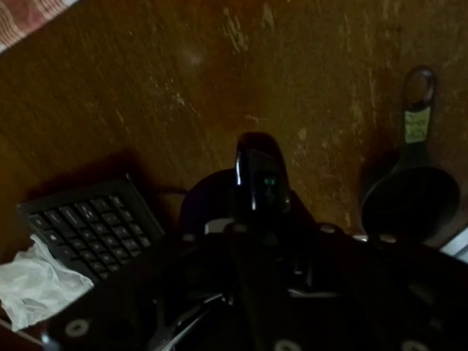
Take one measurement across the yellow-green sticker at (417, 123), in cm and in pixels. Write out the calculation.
Actual size: about 2.3 cm
Edges: (417, 111), (417, 141)
Size in pixels = 141 - 111 = 30 px
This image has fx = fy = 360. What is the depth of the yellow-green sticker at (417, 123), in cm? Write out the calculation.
Depth = focal length * actual size / size in pixels = 360 * 2.3 / 30 = 27.6 cm
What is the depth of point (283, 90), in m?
0.291
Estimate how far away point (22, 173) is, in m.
0.353
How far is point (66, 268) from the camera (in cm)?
40.0
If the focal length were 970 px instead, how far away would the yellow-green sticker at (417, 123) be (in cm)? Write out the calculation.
Depth = focal length * actual size / size in pixels = 970 * 2.3 / 30 = 74.4 cm
